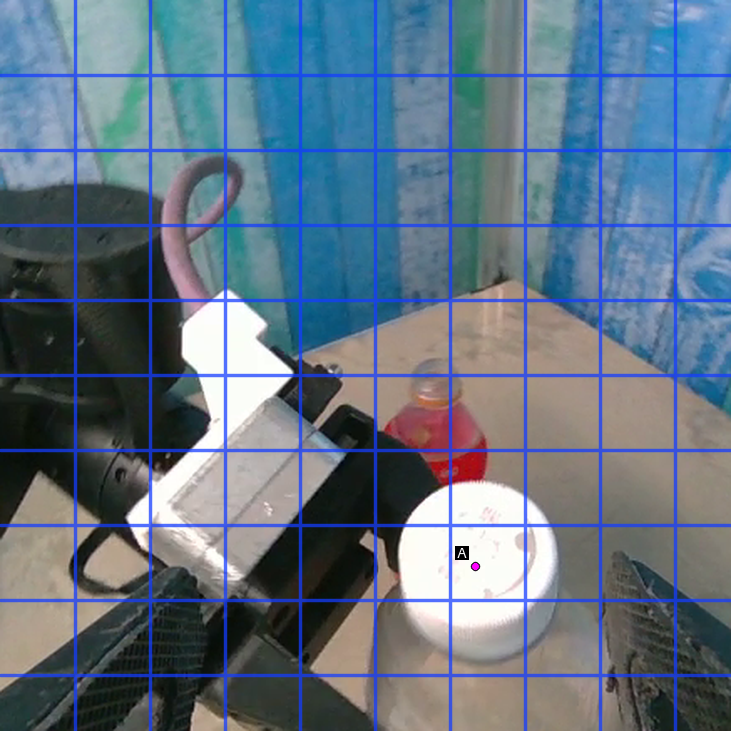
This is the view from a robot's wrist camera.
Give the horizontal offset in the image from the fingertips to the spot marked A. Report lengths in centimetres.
right by 1.3 centimetres
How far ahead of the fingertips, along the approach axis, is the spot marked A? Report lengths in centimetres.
2.0 centimetres
